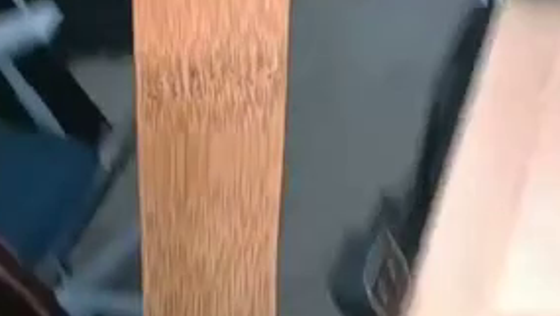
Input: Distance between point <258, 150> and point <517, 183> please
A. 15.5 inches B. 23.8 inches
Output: A
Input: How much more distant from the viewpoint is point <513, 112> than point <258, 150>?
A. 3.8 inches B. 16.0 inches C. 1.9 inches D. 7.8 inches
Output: B
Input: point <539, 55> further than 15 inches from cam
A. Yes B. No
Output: A
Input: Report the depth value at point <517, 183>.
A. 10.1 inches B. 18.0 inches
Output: B
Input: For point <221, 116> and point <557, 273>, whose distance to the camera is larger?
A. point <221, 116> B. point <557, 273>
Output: B
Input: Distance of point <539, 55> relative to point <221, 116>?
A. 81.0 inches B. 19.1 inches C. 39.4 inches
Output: B
